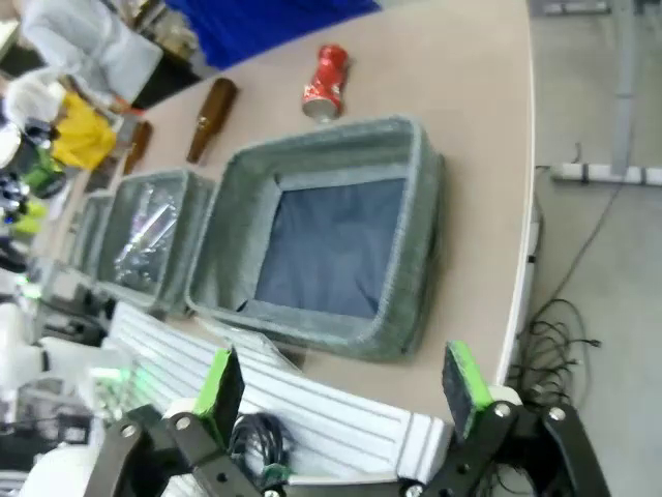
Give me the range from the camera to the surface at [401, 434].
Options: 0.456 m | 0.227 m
0.456 m
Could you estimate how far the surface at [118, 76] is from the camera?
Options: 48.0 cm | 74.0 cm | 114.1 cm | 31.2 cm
114.1 cm
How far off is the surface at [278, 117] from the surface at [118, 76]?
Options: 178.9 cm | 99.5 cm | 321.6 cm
99.5 cm
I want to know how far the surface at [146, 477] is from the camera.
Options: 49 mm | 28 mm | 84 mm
84 mm
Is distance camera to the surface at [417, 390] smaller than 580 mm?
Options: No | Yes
Yes
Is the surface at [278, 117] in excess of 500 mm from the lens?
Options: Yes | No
Yes
